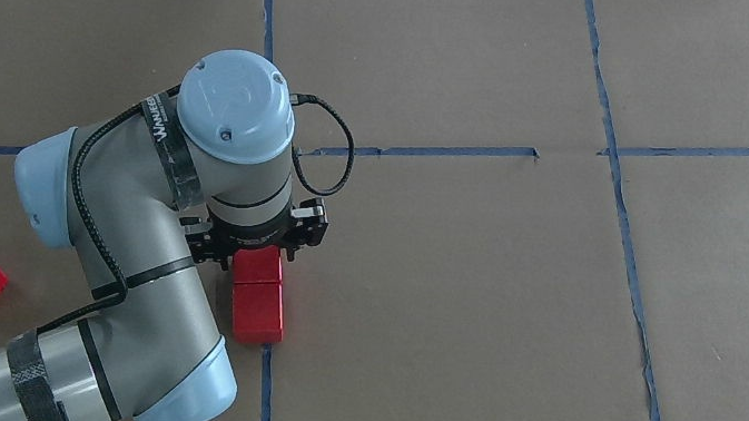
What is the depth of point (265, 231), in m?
0.661
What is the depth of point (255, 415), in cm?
79.0
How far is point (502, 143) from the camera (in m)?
0.902
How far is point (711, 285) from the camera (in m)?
0.847
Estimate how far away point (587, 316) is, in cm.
82.9
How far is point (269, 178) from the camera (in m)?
0.576
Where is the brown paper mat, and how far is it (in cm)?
(649, 300), 83.5 cm
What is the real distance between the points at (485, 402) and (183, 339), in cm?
39.9
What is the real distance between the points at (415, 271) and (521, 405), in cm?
17.6
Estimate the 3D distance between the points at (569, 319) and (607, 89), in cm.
29.6
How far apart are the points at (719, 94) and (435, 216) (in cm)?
38.7
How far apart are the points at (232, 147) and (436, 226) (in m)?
0.408
